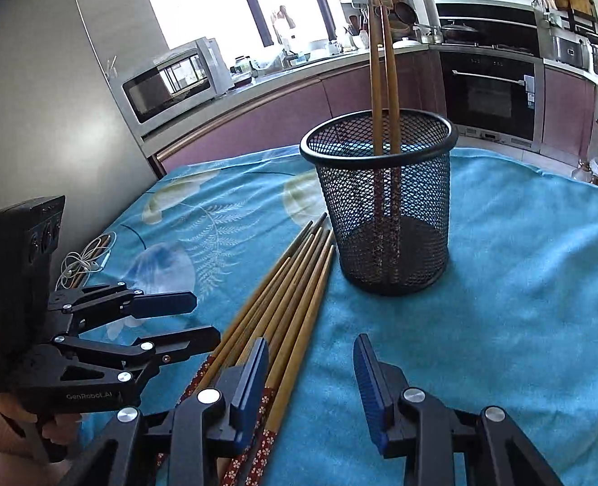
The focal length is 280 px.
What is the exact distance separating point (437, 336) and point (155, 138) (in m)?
0.770

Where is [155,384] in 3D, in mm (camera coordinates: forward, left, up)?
(172, 113, -104)

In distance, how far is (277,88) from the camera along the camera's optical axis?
0.882 metres

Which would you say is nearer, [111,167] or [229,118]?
[111,167]

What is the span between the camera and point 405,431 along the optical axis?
2.37 inches

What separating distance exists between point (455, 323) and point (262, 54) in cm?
167.4

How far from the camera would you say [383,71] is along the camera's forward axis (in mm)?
1309

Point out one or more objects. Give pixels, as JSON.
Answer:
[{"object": "mesh holder", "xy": [391, 217]}]

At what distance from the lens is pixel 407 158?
0.110m

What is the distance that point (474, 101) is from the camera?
5.450 ft

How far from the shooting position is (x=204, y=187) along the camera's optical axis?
41.8 centimetres

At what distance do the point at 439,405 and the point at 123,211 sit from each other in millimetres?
663

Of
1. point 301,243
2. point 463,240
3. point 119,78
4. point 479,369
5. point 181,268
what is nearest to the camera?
point 479,369

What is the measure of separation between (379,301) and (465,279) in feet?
0.204

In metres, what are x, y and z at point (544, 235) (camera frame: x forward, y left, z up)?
(0.162, -0.200, 0.014)

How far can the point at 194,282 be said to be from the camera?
0.817 ft

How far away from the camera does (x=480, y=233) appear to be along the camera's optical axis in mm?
187
